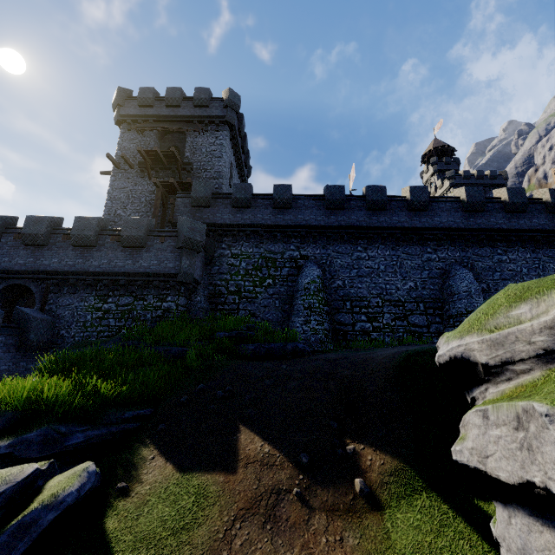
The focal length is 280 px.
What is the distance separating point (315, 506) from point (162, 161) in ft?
81.4

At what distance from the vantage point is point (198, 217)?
66.8 feet

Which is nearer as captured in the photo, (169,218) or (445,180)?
(169,218)

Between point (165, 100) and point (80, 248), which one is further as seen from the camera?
point (165, 100)

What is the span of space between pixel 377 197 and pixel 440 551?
1905 centimetres

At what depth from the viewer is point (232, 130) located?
85.2 feet

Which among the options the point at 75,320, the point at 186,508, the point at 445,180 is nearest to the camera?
the point at 186,508

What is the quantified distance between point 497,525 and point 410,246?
18.5 metres

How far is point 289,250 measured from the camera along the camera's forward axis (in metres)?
20.1

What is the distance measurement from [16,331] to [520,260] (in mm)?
31175

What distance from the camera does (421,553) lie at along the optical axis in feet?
15.8

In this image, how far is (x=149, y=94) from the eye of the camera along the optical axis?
82.0 ft

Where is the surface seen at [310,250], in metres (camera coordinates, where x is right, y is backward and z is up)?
(2.36, -20.12, 1.98)

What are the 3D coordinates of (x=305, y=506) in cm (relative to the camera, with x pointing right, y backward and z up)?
(58, -573, -474)

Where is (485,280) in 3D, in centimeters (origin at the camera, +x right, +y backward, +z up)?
(1454, -1942, -21)

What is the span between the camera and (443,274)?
1956 centimetres

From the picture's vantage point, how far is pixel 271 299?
19219 millimetres

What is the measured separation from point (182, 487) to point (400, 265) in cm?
1829

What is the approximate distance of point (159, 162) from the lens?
2370 cm

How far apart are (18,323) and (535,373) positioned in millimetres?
19810

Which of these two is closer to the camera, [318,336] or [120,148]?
[318,336]

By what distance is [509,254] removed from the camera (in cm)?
1989

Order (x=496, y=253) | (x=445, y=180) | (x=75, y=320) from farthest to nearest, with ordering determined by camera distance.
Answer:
(x=445, y=180) → (x=496, y=253) → (x=75, y=320)
